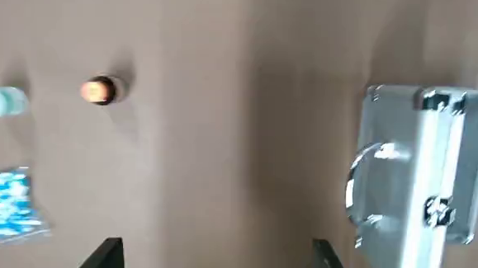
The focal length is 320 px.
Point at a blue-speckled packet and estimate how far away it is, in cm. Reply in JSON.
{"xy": [16, 220], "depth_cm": 56.6}
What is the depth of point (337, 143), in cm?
59.2
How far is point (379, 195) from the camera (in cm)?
50.9
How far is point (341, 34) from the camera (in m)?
0.556
